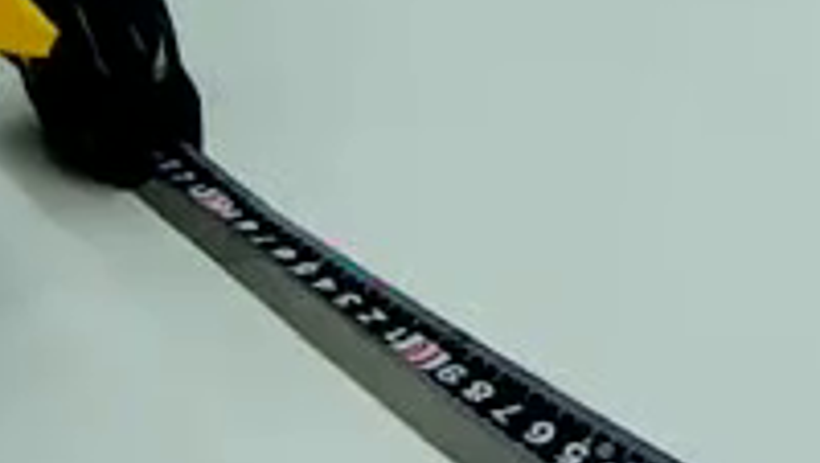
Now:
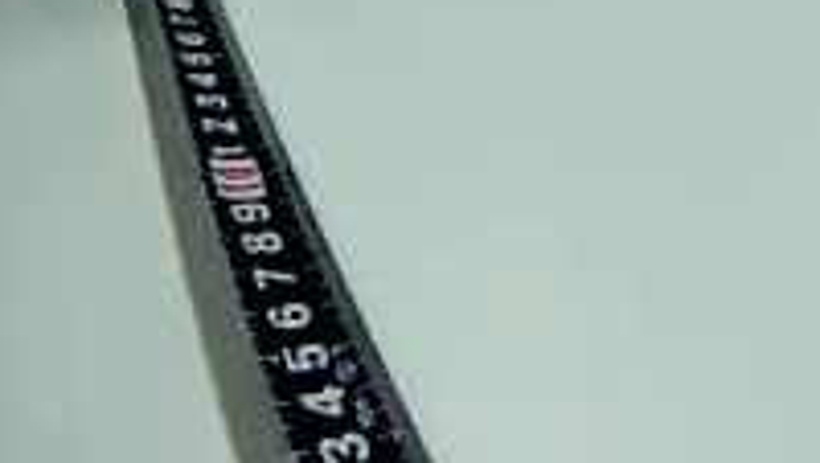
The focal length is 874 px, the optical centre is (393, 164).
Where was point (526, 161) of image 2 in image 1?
[545, 256]
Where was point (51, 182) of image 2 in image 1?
[181, 395]
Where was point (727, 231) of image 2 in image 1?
[709, 257]
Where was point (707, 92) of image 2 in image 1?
[642, 157]
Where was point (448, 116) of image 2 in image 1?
[469, 240]
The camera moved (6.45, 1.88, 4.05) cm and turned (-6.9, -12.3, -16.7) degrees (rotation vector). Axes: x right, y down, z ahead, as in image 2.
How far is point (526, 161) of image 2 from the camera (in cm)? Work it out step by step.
Match in image 1: (545, 256)
Lens distortion: small
Without the rotation = (545, 256) rotated by (6.9, 12.3, 16.7) degrees = (724, 224)
Shift in x = 724 - 526 = 198 px
Pixels from centre = 724 - 393 = 331 px
Depth = (focal length * move right - pixels from centre * move ahead) / shift = (874 * 6.45 - 331 * 4.05) / 198 = (5637.3 - 1340.55) / 198 = 4296.75 / 198 = 21.7 cm
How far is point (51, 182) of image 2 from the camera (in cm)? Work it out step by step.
Match in image 1: (181, 395)
Lens distortion: too large to triangulate
Depth by eye: about 20.4 cm
